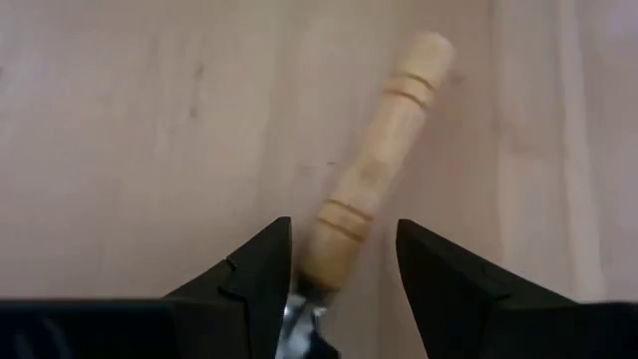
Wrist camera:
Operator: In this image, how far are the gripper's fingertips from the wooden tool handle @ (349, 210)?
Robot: 10 mm
